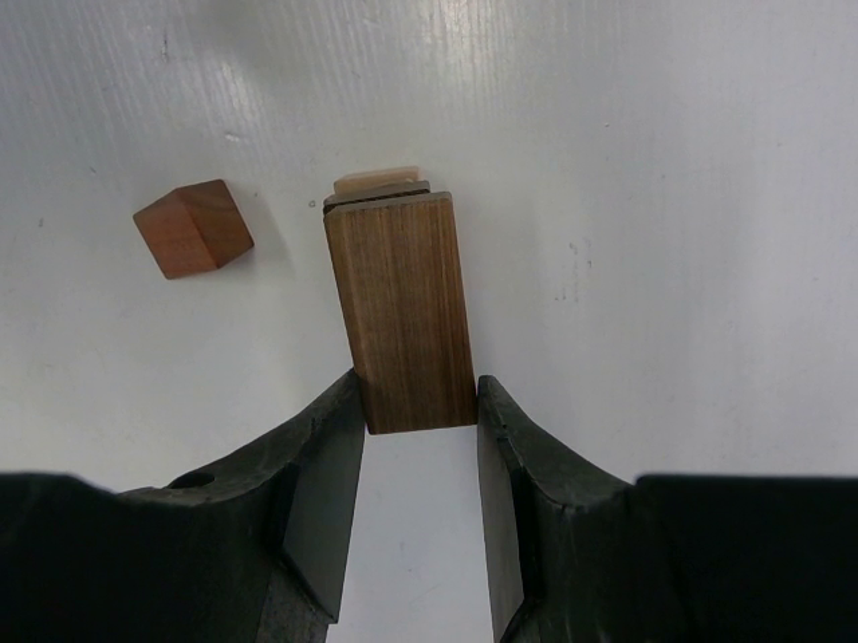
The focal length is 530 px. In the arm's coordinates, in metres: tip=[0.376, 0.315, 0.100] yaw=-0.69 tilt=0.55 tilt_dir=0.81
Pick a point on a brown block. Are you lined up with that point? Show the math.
Brown block: pixel (400, 302)
Spot straight below the gripper: (421, 384)
Gap right in the picture ≈ -0.005 m
Gap up in the picture ≈ 0.028 m
Picture right, in the arm's axes = (cos(yaw), sin(yaw)) = (cos(-0.69), sin(-0.69)) = (0.771, -0.637)
Picture up, in the arm's axes = (-sin(yaw), cos(yaw)) = (0.637, 0.771)
Move = gap right × picture right + gap up × picture up = -0.005 × (0.771, -0.637) + 0.028 × (0.637, 0.771) = (0.014, 0.025) m
Goal = tip + move = (0.376, 0.315) + (0.014, 0.025) = (0.390, 0.340) m
Distance to move = √(0.014² + 0.025²) = 0.029 m
Lined up (within 0.02 m)? 0.029 ≥ 0.02, so no
